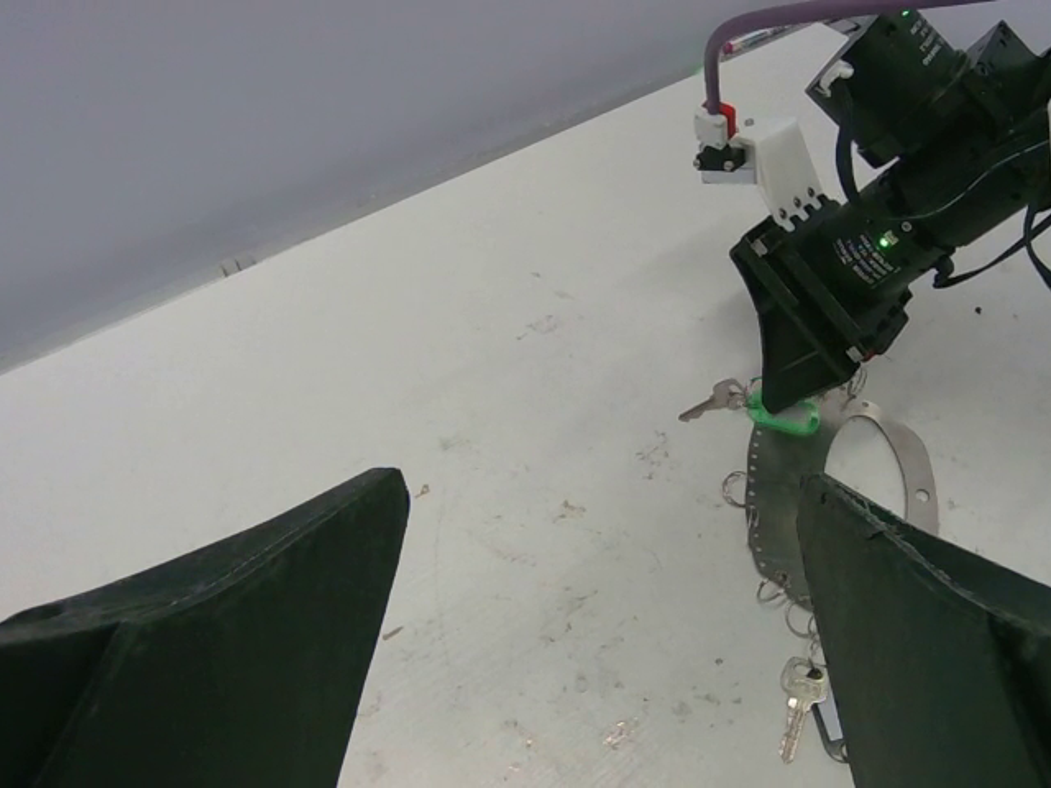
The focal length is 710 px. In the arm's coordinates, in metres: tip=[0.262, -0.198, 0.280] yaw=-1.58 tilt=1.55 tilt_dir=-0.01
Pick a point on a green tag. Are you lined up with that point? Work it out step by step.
Green tag: pixel (790, 426)
Going straight down, the gripper lands at: (619, 761)
Gap right in the picture ≈ 0.110 m
Gap up in the picture ≈ 0.201 m
Picture right, in the arm's axes = (cos(yaw), sin(yaw)) = (cos(-1.58), sin(-1.58)) = (-0.009, -1.000)
Picture up, in the arm's axes = (-sin(yaw), cos(yaw)) = (1.000, -0.009)
Move = gap right × picture right + gap up × picture up = 0.110 × (-0.009, -1.000) + 0.201 × (1.000, -0.009) = (0.200, -0.112) m
Goal = tip + move = (0.262, -0.198) + (0.200, -0.112) = (0.462, -0.310) m
Length of the move = √(0.200² + (-0.112)²) = 0.229 m
Lined up (within 0.02 m)? 0.229 ≥ 0.02, so no
